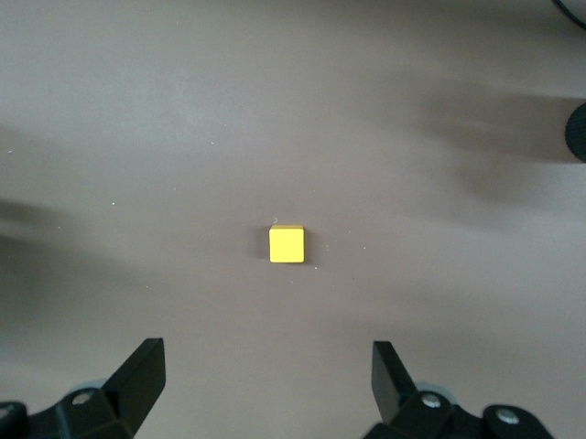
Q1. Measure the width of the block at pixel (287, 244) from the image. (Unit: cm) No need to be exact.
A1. Close to 5cm.

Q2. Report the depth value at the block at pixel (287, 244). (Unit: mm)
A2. It's about 516mm away.

